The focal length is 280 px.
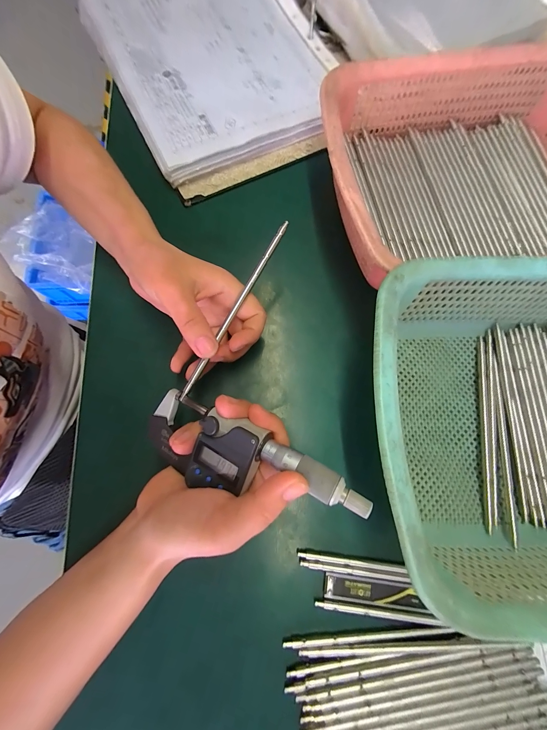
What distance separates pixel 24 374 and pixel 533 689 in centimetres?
44.3

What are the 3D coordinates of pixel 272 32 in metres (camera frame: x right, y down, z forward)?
(-0.001, -0.390, 0.331)

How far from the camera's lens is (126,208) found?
0.22 metres

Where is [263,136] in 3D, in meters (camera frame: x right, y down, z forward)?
(-0.011, -0.243, 0.300)

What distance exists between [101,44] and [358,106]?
299 millimetres

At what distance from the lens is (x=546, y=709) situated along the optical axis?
0.19m

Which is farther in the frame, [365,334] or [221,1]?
[221,1]

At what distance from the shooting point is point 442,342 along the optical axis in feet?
0.85

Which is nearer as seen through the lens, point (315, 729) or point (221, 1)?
point (315, 729)

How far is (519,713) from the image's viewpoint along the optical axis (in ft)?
0.62

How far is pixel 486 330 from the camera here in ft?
0.87

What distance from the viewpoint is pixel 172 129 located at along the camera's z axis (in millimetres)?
294

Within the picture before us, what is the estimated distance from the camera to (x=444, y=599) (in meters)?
0.14

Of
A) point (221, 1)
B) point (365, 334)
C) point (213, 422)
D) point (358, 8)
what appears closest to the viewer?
point (213, 422)

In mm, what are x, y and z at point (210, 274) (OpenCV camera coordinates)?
(-47, -69, 214)

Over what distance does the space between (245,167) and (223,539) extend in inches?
13.55

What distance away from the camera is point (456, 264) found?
197mm

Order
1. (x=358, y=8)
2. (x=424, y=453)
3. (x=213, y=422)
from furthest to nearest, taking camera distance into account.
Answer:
(x=358, y=8)
(x=424, y=453)
(x=213, y=422)

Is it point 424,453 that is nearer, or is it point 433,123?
point 424,453

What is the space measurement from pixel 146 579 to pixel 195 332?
150mm

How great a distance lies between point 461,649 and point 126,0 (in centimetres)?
70.6

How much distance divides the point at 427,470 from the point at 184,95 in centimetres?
44.4

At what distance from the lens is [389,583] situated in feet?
0.70
